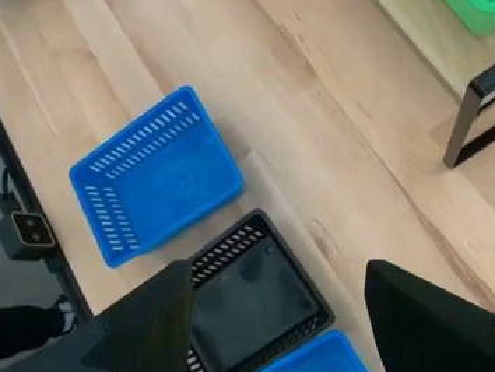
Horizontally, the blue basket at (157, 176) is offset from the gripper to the left.
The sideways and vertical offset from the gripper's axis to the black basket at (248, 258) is 8 mm left and 152 mm down.
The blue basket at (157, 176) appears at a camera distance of 488 mm.
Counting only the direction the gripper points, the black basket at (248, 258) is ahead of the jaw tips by 296 mm.
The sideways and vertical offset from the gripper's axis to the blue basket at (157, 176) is 106 mm left and 93 mm down.
